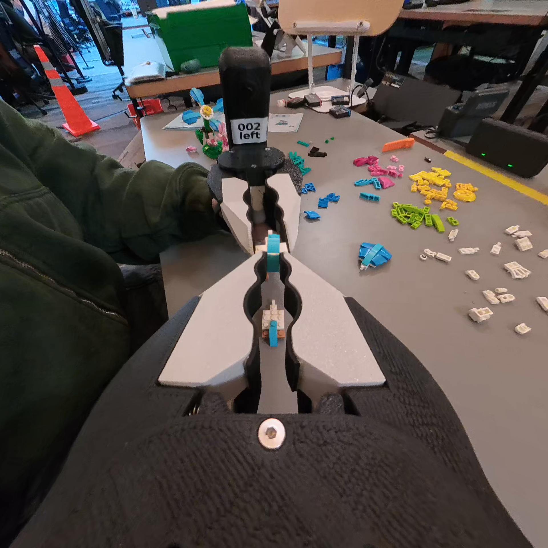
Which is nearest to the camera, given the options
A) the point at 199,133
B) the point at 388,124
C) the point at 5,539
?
the point at 5,539

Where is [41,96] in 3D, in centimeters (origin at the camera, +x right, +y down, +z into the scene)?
(-347.0, -265.1, 343.6)

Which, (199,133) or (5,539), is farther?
(199,133)

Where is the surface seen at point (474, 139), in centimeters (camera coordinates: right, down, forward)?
(39.2, -26.3, 44.9)

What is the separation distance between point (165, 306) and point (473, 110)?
740 millimetres

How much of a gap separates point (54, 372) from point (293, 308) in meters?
0.274

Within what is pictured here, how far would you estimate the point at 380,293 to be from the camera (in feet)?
0.909

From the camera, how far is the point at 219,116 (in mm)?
529

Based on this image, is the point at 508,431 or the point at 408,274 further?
the point at 408,274

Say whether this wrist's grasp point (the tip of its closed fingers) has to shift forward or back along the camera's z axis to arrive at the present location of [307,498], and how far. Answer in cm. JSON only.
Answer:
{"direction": "back", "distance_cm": 11.2}

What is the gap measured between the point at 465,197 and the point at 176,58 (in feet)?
2.996

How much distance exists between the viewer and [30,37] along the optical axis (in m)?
3.370

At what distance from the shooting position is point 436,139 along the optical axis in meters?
0.517

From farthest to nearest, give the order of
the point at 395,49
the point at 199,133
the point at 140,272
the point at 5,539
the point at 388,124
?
the point at 395,49 > the point at 388,124 > the point at 199,133 > the point at 140,272 > the point at 5,539

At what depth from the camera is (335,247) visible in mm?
330

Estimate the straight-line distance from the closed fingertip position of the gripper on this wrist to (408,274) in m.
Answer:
0.221

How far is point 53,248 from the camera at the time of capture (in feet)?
0.860

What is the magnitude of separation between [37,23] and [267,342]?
6320 mm

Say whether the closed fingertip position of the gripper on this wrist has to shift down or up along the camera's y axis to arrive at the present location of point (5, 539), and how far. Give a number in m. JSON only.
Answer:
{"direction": "down", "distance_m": 0.272}

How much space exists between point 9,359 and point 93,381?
84 millimetres

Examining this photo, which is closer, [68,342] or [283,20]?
[68,342]

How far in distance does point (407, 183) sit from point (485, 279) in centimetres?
22.1

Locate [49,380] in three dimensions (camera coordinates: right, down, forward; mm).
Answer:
(-218, 103, 223)

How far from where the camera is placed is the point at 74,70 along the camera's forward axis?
176.64 inches

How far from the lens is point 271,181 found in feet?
0.736

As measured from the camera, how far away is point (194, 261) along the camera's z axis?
1.080ft

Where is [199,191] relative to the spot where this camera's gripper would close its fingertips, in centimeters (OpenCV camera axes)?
(-9.7, -9.4, 14.4)
